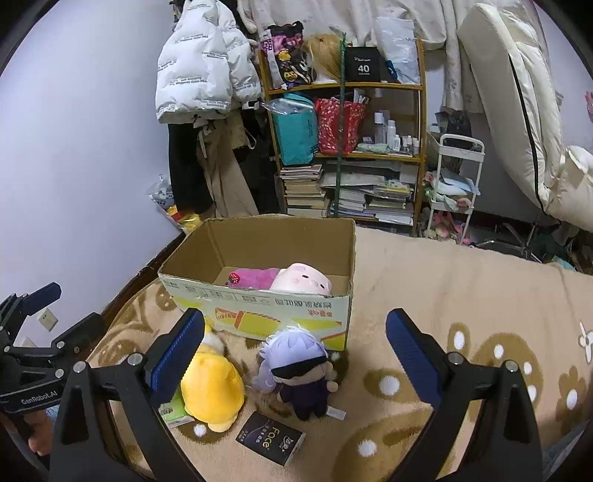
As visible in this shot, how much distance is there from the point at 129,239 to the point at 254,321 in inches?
42.34

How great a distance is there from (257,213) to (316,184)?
1.099 feet

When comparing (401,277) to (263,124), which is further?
(263,124)

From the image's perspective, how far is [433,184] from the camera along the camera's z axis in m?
0.81

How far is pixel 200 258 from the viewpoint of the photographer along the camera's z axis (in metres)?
0.35

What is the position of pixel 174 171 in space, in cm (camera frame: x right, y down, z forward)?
(-55.9, -34.3, 90.9)

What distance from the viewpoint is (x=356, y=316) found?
30.9 centimetres

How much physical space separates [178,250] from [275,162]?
0.93m

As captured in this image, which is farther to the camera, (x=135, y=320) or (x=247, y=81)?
(x=247, y=81)

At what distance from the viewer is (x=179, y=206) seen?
1006 millimetres

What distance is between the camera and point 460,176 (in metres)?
0.81

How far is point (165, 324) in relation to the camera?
0.34 meters

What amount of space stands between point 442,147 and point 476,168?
0.40 metres

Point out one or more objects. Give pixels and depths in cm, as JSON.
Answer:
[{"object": "doll", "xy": [297, 371], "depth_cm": 21.4}, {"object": "box", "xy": [259, 312], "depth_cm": 24.6}]

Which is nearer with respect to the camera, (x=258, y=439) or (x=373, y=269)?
(x=258, y=439)

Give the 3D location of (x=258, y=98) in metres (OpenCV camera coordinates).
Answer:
(-0.159, -0.634, 0.828)

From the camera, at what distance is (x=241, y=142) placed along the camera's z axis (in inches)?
39.69

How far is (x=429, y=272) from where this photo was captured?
1.162ft
